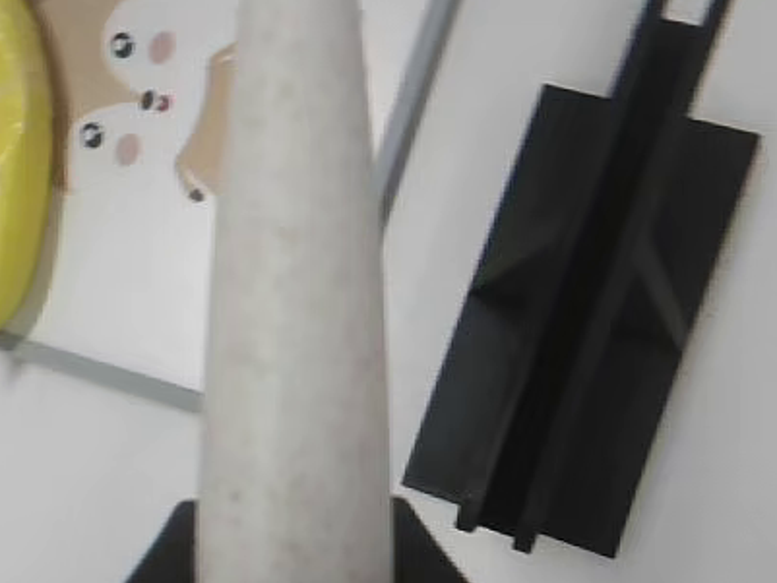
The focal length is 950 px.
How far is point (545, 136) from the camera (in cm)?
34.5
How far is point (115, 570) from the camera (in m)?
0.38
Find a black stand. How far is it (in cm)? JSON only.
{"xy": [621, 198], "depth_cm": 22.4}
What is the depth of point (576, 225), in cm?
22.2
